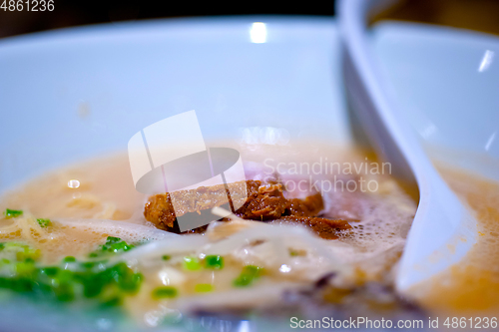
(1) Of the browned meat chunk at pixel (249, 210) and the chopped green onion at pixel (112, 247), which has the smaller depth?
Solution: The nearer one is the chopped green onion.
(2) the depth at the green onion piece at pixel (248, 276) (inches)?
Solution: Roughly 4.6 in from the viewpoint.
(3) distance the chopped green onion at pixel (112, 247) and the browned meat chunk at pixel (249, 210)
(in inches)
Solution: The distance is about 1.5 in.
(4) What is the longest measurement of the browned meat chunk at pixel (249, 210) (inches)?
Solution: It comes to about 2.2 in.
